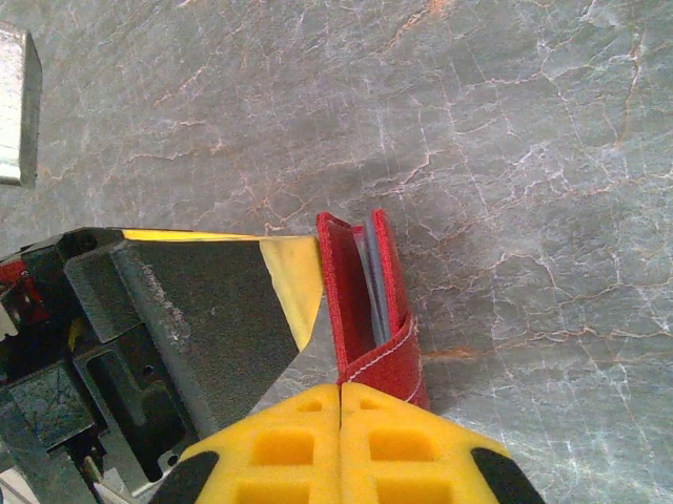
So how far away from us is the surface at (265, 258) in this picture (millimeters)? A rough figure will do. Around 116 mm.
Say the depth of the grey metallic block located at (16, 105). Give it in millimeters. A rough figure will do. Around 115 mm.
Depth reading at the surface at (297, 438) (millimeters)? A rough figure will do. Around 71 mm.
